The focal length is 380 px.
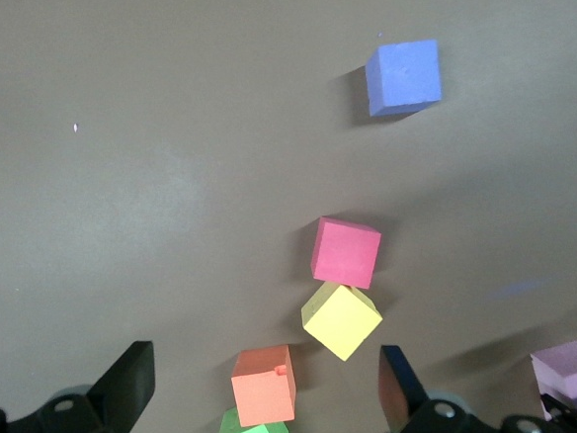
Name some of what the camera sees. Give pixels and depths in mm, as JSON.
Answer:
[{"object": "orange foam cube", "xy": [264, 384], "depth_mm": 407}]

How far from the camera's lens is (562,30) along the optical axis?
0.430 m

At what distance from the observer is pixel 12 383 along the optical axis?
0.472 meters

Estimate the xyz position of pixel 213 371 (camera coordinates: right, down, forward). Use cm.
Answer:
(-9.2, 19.1, 47.1)

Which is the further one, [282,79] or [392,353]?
[282,79]

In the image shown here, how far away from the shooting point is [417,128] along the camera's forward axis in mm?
441

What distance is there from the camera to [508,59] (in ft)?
1.421

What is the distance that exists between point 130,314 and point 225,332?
0.384 ft

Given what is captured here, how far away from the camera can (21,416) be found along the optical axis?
1.564 feet

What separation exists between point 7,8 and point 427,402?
55.3 cm

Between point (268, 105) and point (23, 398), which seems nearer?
point (268, 105)

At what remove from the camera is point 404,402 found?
0.116 m

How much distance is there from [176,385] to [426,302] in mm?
325

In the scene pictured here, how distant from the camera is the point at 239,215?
45.1 centimetres

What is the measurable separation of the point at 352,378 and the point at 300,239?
18.6cm

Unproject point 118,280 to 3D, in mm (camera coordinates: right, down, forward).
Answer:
(-205, 77, 459)

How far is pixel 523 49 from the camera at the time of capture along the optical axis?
0.432 meters
